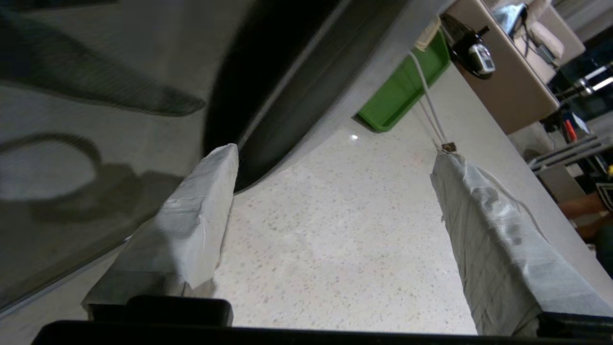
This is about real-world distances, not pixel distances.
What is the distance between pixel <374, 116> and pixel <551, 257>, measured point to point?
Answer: approximately 15in
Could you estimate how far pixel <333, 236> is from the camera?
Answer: approximately 13in
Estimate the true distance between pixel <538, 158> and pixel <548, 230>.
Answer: approximately 72in
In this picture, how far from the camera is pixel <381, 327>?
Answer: approximately 12in
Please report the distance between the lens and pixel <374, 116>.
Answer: approximately 17in
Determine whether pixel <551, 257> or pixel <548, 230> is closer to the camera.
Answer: pixel <551, 257>
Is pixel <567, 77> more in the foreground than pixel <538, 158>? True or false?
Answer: false
